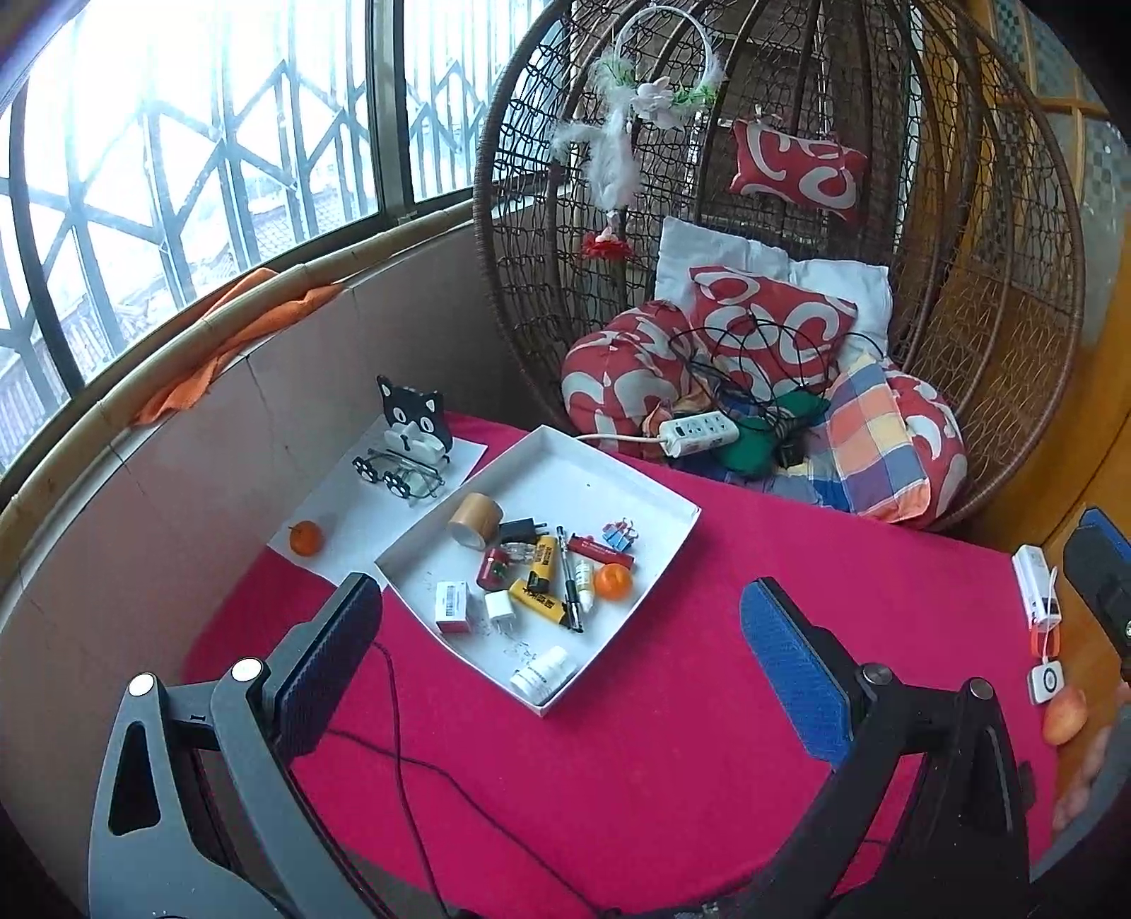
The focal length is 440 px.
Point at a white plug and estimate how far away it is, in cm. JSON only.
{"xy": [502, 613], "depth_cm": 42.2}
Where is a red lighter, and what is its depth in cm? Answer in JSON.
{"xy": [601, 552], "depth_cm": 49.2}
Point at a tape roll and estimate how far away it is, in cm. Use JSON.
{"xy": [476, 520], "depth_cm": 48.1}
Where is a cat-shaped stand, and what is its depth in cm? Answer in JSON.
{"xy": [414, 421], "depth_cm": 58.0}
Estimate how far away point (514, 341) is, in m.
0.612
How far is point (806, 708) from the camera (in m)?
0.071
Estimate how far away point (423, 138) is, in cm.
79.8
